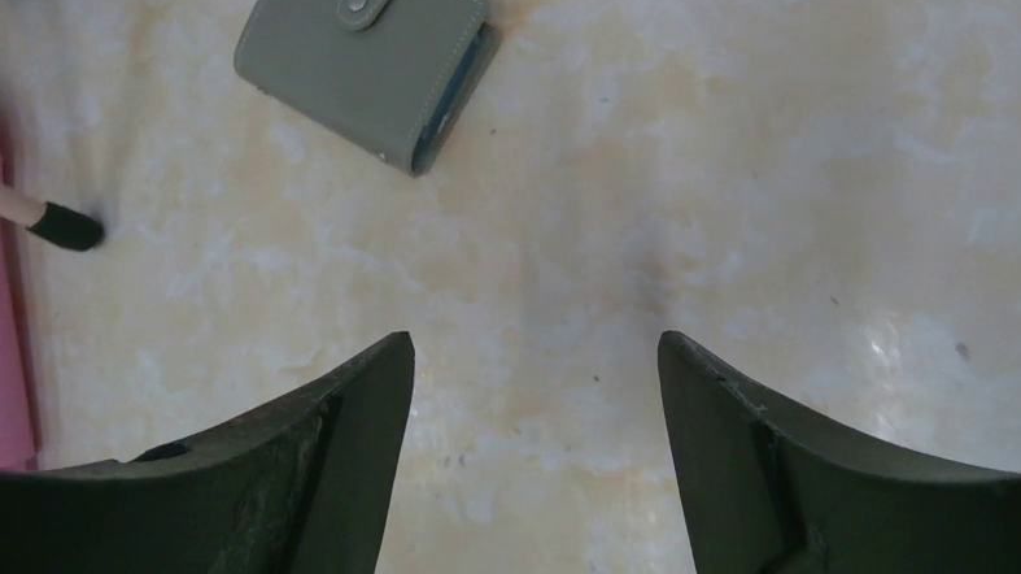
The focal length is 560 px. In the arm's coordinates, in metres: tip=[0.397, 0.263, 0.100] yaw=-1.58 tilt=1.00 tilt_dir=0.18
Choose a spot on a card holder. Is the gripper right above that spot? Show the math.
Card holder: at (369, 42)
Spot straight below the gripper: (595, 338)
Error right in the image ~ -0.090 m
Error up in the image ~ 0.124 m
Image right, in the arm's axes = (cos(yaw), sin(yaw)) = (cos(-1.58), sin(-1.58)) = (-0.009, -1.000)
Image up, in the arm's axes = (-sin(yaw), cos(yaw)) = (1.000, -0.009)
Move = error right * image right + error up * image up = -0.090 * (-0.009, -1.000) + 0.124 * (1.000, -0.009) = (0.125, 0.089) m
Goal = tip + move = (0.397, 0.263) + (0.125, 0.089) = (0.522, 0.352) m
Length of the move = sqrt(0.125**2 + 0.089**2) = 0.153 m
Lined up (within 0.02 m)? 0.153 >= 0.02, so no
